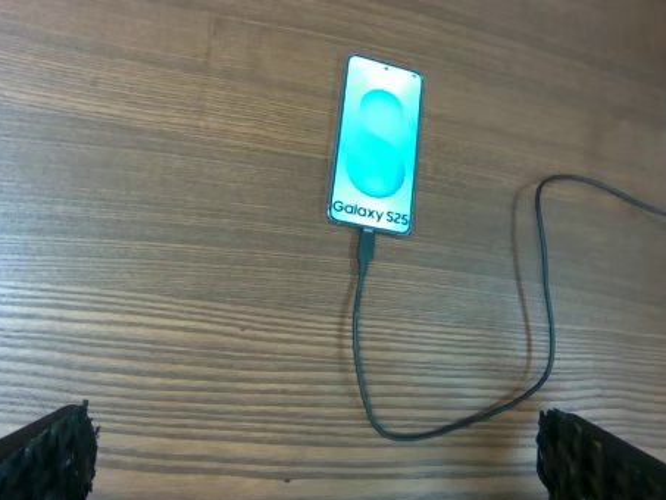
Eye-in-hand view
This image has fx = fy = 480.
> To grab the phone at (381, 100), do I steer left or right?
Right
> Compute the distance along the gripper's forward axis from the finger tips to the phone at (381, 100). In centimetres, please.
35 centimetres
